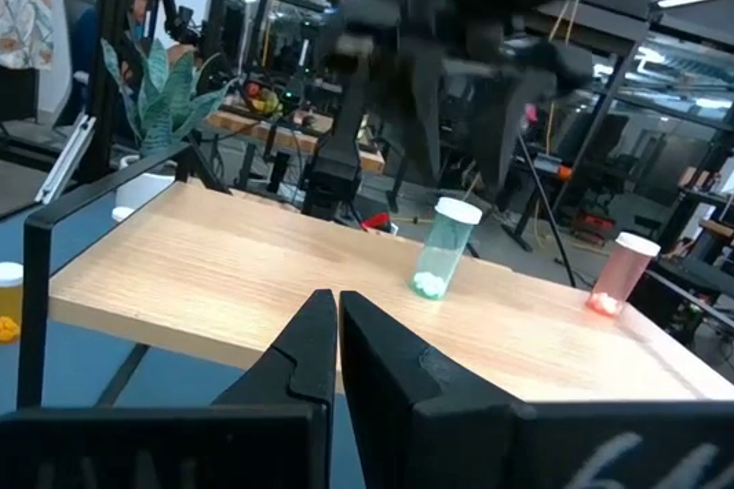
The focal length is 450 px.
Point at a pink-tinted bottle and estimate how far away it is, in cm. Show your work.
Pixel: (616, 273)
Endpoints: (602, 315), (641, 237)
Size in pixels = √((641 − 602)² + (315 − 237)²) = 87 px
Real size ≈ 6.5 cm
Depth = focal length × real size / size in pixels = 450 × 6.5 / 87 = 33.6 cm
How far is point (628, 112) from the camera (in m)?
3.973
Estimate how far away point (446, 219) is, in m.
0.276
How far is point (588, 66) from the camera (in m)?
0.300
